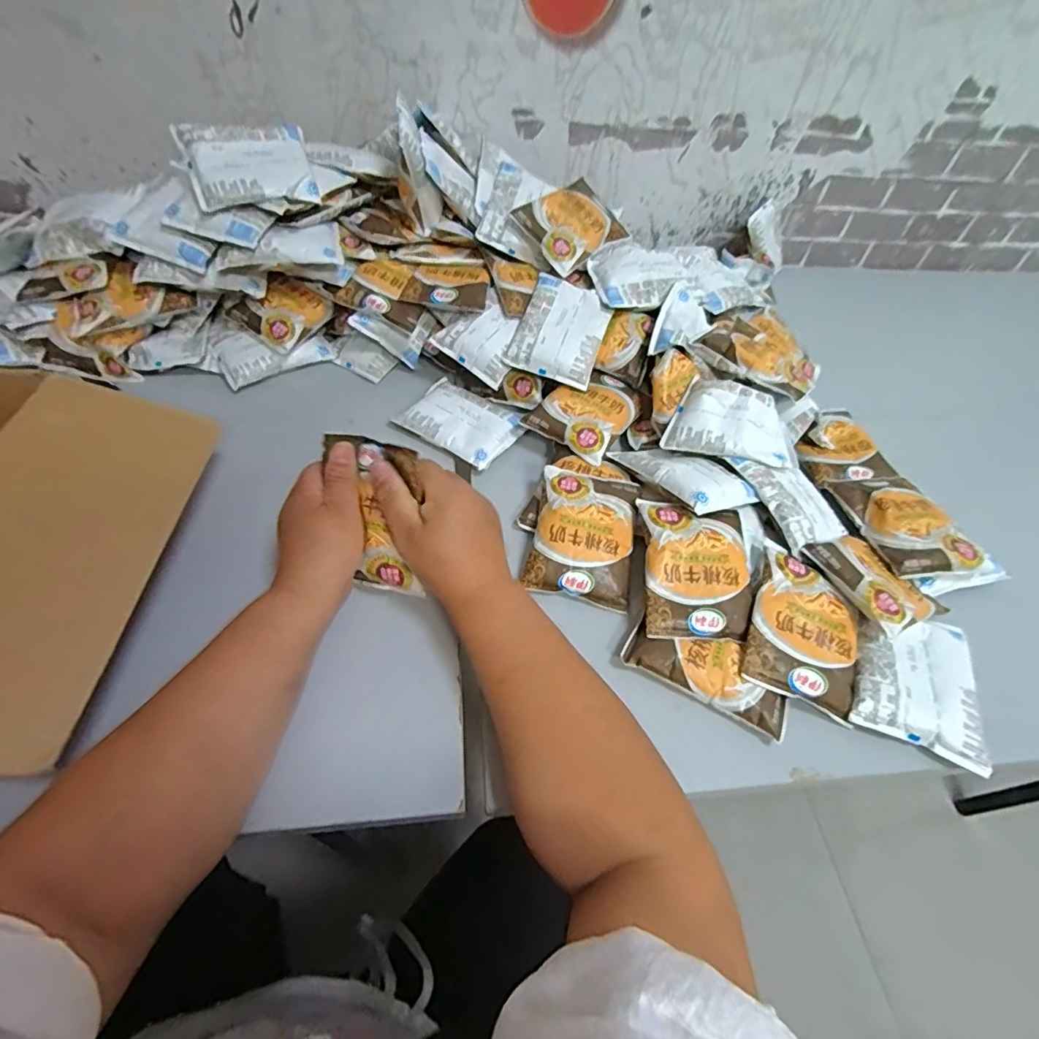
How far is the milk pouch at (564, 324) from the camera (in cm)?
57.7
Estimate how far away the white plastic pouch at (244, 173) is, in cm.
54.3
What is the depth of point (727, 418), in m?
0.50
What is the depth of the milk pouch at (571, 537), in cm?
48.0
